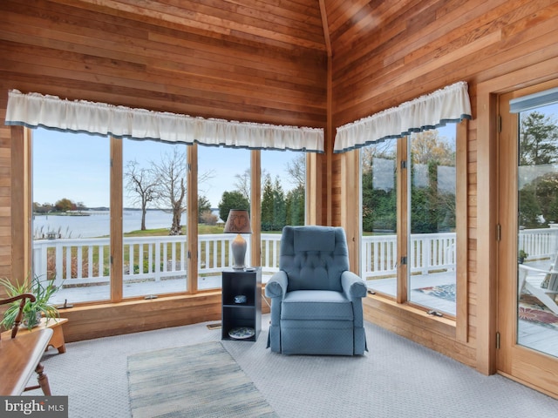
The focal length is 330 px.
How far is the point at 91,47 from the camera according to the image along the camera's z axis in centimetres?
322

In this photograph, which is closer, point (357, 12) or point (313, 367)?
point (313, 367)

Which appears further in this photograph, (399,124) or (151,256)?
(151,256)

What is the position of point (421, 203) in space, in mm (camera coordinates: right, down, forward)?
(1394, -55, 3217)

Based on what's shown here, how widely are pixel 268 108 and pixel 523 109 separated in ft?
8.51

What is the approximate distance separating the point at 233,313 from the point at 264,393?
4.13 ft

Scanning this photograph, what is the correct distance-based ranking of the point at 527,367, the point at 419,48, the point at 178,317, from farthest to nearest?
the point at 178,317 → the point at 419,48 → the point at 527,367

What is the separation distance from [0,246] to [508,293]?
422 cm

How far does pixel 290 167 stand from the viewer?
4.32m

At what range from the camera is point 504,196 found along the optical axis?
2.46m

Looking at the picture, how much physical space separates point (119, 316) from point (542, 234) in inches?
147

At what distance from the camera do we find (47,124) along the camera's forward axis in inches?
118

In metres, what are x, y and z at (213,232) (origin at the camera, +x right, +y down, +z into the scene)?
(-0.80, 0.29, 3.98)

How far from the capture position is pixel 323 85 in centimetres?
436

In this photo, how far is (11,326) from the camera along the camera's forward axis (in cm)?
273

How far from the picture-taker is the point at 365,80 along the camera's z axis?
3740mm

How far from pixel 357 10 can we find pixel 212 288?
11.7 feet

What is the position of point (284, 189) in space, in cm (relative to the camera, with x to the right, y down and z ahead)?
(7, -25, 427)

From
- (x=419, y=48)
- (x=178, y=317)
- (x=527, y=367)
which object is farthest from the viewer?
(x=178, y=317)

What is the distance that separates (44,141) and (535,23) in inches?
164

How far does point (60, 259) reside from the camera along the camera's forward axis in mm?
3365

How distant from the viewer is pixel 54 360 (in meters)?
2.77

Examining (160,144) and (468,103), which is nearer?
(468,103)
